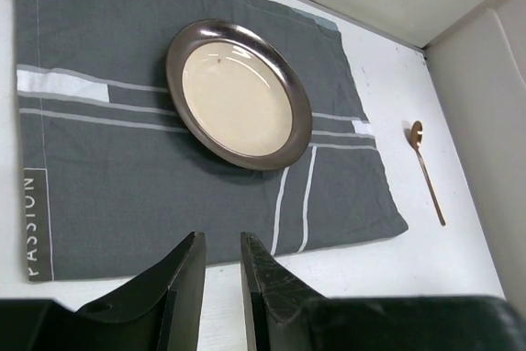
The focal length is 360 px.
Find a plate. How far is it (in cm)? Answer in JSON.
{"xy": [239, 96], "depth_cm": 48.8}
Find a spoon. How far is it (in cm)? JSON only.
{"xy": [417, 129], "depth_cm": 70.3}
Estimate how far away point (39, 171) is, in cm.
32.9
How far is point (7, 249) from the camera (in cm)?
30.4
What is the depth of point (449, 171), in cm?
75.9
